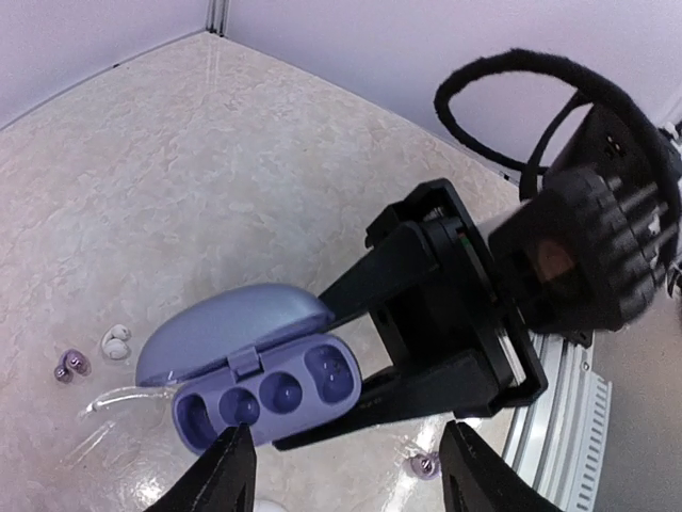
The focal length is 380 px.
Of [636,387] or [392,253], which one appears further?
[636,387]

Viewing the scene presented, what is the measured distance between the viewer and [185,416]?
10.7 centimetres

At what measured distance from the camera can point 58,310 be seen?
0.835 feet

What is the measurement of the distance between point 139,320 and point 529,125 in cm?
59.4

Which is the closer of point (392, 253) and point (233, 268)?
point (392, 253)

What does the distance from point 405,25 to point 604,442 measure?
640 millimetres

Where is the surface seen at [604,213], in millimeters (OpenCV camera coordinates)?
(52, -8, 62)

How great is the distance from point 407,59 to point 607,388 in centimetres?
56.7

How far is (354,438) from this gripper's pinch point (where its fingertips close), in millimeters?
191

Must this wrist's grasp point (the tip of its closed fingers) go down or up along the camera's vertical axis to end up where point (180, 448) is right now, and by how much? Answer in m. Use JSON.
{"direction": "down", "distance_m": 0.085}

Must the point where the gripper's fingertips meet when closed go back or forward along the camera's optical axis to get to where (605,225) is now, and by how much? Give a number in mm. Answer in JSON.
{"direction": "back", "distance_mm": 33}

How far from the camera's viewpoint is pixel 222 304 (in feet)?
0.31

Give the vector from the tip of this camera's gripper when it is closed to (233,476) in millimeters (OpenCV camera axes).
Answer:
(-29, 6, -12)

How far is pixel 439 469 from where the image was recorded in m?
0.26

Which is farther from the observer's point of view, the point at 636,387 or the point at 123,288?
the point at 636,387

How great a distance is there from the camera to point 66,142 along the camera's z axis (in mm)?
364

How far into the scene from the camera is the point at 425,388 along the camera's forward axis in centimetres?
11.8

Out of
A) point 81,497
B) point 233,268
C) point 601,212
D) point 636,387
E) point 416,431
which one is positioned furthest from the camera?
point 636,387

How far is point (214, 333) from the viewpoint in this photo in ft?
0.30

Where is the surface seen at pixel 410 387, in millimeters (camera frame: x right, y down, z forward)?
(22, 43, 117)

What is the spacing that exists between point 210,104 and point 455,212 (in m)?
0.44

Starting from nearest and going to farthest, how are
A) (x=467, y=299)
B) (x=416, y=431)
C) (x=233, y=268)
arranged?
(x=467, y=299)
(x=416, y=431)
(x=233, y=268)

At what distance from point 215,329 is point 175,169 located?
1.133ft

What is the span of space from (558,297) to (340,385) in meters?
0.07

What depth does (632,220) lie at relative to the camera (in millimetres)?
61

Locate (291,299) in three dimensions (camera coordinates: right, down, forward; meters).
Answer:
(-0.013, 0.011, 0.098)

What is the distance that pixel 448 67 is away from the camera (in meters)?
0.54
